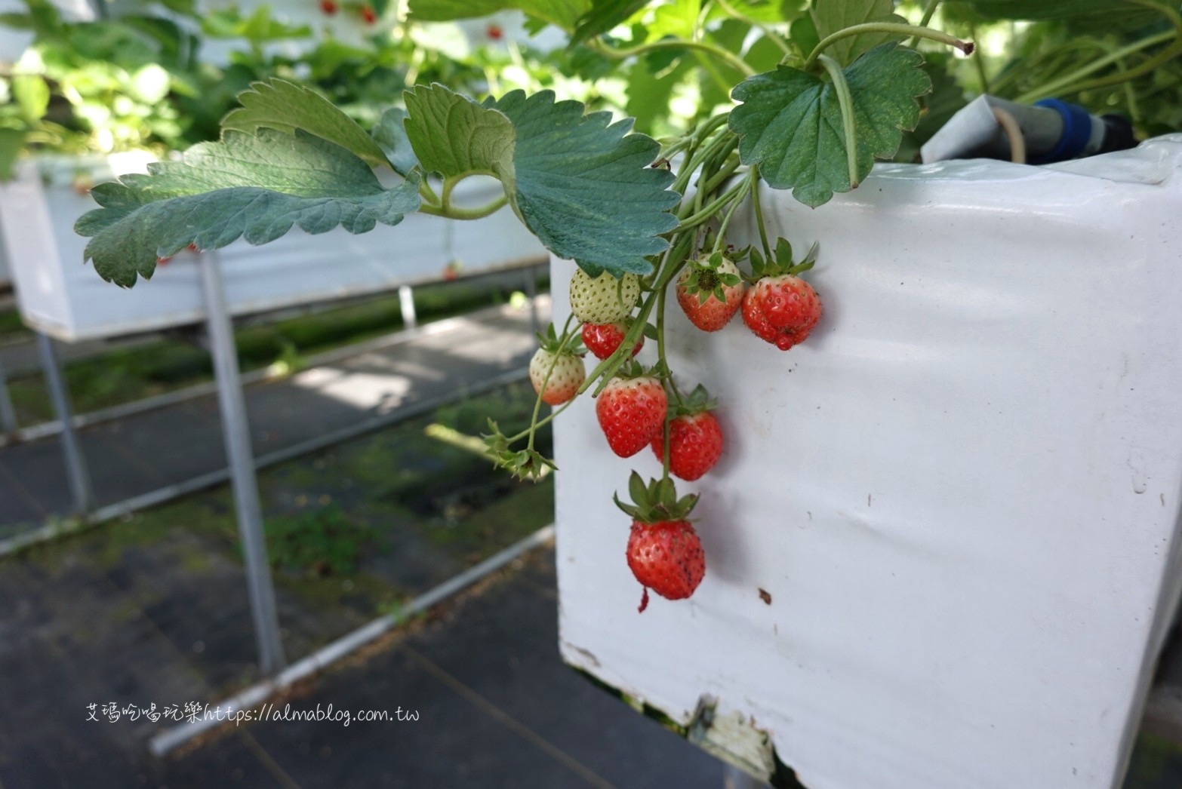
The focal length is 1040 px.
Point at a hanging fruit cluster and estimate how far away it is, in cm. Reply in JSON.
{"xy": [656, 385], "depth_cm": 33.3}
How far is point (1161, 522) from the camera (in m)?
0.276
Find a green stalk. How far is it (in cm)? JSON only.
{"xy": [887, 29], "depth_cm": 28.8}
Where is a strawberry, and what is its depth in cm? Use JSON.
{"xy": [662, 540], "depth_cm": 34.7}
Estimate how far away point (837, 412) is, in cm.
32.4
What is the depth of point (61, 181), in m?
1.127
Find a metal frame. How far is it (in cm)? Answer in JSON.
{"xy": [240, 468], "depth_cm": 148.1}
